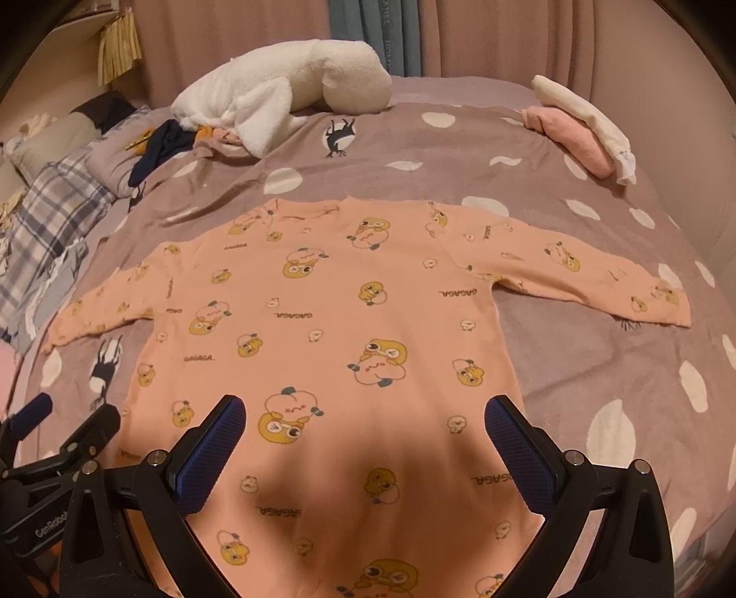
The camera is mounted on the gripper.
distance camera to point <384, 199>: 0.353 metres
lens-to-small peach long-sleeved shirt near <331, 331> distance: 0.230 metres
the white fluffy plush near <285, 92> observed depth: 0.401 metres
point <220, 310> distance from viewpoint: 0.253 metres
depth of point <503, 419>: 0.093 metres
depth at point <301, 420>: 0.184 metres
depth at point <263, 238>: 0.321 metres
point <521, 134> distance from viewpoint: 0.424 metres
